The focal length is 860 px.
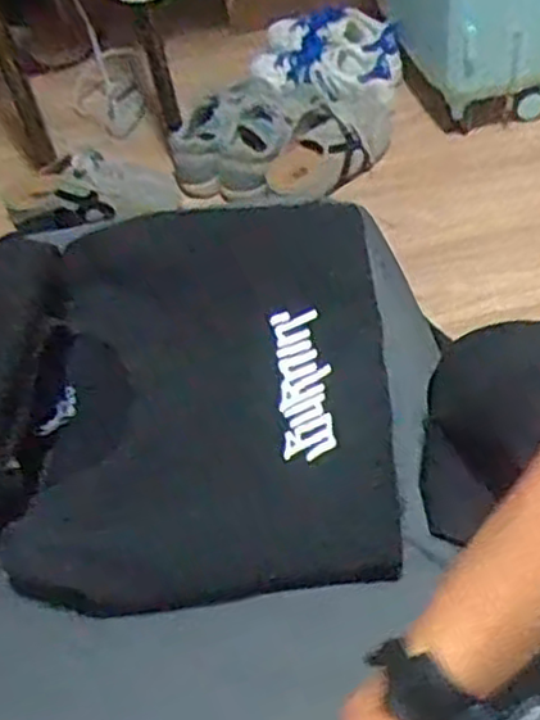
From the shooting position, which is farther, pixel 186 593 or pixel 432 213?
pixel 432 213

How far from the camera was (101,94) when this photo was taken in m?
1.803

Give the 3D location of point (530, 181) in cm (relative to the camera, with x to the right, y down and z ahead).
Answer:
(42.7, -28.4, 144.5)

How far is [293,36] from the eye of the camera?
1693mm

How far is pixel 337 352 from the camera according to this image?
67.3 cm

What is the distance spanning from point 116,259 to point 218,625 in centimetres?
31.4

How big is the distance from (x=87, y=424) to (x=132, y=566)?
0.407 ft

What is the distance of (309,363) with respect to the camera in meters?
0.672

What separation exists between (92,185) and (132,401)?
2.996ft

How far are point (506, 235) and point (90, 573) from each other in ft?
3.235

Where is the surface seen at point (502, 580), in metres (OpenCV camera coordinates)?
(0.115, 0.108, 0.404)

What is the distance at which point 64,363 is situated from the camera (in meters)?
0.678

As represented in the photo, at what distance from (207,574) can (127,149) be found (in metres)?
1.303

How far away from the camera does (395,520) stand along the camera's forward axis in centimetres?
58.1

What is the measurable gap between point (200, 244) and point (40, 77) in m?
1.267

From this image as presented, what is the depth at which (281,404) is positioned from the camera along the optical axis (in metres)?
0.658

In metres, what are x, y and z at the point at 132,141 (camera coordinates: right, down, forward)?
(-0.246, -0.388, 1.758)

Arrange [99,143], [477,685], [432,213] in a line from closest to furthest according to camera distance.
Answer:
1. [477,685]
2. [432,213]
3. [99,143]

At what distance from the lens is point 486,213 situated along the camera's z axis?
4.626ft

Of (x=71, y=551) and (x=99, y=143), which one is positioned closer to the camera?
(x=71, y=551)

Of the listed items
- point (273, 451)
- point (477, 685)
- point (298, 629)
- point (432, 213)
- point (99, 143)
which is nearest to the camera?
point (477, 685)

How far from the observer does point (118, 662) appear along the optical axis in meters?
0.567
